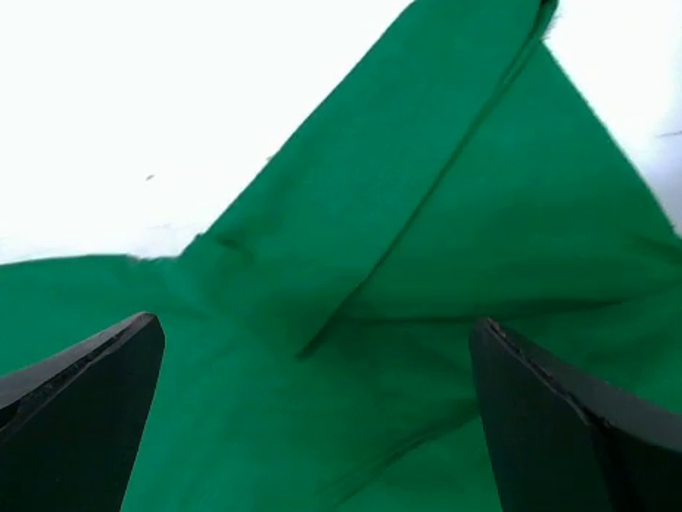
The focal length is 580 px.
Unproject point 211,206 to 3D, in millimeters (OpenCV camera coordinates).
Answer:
(-53, -20, 235)

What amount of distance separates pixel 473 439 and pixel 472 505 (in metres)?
0.029

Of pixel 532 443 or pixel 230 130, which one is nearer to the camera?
pixel 532 443

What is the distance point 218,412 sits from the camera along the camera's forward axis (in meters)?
0.247

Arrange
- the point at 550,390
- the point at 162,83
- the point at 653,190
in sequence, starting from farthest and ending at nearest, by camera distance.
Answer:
the point at 162,83 → the point at 653,190 → the point at 550,390

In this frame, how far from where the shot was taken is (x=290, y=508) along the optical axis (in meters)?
0.245

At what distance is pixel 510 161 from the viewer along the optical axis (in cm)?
20.4

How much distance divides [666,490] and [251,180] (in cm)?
19.0

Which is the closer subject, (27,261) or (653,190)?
(653,190)

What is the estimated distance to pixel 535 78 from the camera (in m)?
0.199

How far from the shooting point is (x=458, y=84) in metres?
0.203

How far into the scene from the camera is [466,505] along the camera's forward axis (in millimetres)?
226

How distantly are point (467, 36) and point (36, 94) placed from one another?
18.2 centimetres

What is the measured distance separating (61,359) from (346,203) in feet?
0.431

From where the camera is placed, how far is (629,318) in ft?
0.659

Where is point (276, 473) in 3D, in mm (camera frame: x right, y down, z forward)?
(-28, 93, 245)

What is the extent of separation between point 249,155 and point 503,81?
9.8 centimetres

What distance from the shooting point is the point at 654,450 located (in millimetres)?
66

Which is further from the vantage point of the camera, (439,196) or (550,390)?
(439,196)

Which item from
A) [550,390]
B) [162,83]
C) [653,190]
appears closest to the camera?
[550,390]

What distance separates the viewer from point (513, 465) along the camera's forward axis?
0.377ft

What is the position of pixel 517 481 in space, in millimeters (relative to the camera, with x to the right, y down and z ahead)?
(35, 44, 112)

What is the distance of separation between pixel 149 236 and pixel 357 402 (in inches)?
4.38
